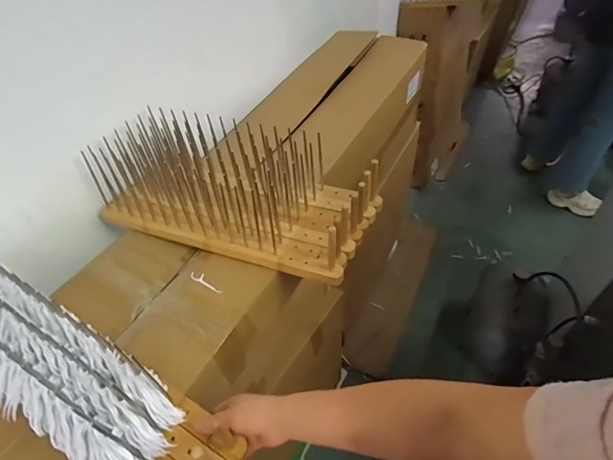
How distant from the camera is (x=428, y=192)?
2.305m

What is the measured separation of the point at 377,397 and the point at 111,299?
19.50 inches

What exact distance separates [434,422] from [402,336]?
1294 mm

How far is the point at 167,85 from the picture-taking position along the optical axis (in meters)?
1.496

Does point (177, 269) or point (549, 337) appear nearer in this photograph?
point (177, 269)

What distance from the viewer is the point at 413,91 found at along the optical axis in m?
1.215

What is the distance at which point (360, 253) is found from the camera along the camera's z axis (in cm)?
165.3

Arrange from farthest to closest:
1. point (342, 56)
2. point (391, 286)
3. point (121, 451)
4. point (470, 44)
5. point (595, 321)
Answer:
point (470, 44) → point (391, 286) → point (342, 56) → point (595, 321) → point (121, 451)

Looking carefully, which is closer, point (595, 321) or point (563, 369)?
point (595, 321)

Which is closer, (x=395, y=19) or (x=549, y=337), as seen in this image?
(x=549, y=337)

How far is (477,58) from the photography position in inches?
98.68

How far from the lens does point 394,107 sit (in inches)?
45.97

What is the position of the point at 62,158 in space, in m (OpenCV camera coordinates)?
(-0.623, -0.183, 0.965)

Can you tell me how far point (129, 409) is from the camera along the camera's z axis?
17.00 inches

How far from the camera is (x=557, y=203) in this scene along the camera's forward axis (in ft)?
6.861

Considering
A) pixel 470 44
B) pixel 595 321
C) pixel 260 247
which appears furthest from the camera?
pixel 470 44

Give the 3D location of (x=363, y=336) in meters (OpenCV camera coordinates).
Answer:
(0.240, 0.444, 1.581)

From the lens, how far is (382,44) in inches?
45.84

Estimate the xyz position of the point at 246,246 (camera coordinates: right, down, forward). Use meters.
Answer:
(-0.105, 0.029, 0.661)

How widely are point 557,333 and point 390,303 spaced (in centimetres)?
67.6

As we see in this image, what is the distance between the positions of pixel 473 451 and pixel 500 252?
1.718 metres

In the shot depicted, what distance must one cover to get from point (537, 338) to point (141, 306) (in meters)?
1.128

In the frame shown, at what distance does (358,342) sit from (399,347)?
0.183 metres
